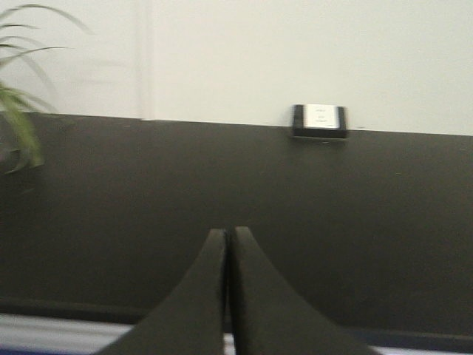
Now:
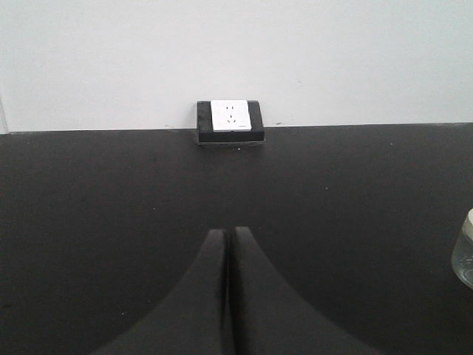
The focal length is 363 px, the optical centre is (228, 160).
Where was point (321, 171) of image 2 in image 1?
[396, 163]
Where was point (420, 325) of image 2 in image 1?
[461, 257]
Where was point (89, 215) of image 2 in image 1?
[216, 173]
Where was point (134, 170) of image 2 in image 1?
[245, 150]
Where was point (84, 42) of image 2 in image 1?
[214, 55]
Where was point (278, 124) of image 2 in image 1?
[361, 128]
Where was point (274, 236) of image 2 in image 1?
[353, 198]
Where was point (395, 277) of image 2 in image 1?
[447, 231]
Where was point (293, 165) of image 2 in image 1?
[373, 157]
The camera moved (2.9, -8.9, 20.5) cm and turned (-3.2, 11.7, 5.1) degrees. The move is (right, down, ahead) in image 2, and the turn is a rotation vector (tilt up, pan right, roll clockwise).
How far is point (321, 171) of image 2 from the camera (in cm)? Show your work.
In image 1: (396, 163)
Lens distortion: small
Without the rotation = (396, 163) rotated by (3.2, -11.7, -5.1) degrees = (312, 132)
Disparity in y = 132 - 171 = -39 px
Pixels from centre = 132 - 160 = -28 px
Depth = (focal length * move down - pixels from centre * move ahead) / disparity = (363 * (-8.9) - (-28) * 20.5) / (-39) = (-3230.7 - (-574)) / (-39) = -2656.7 / (-39) = 68.1 cm
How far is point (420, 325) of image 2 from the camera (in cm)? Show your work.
In image 1: (461, 257)
Lens distortion: small
Without the rotation = (461, 257) rotated by (3.2, -11.7, -5.1) degrees = (371, 211)
Disparity in y = 211 - 325 = -114 px
Pixels from centre = 211 - 160 = 51 px
Depth = (focal length * move down - pixels from centre * move ahead) / disparity = (363 * (-8.9) - 51 * 20.5) / (-114) = (-3230.7 - 1045.5) / (-114) = -4276.2 / (-114) = 37.5 cm
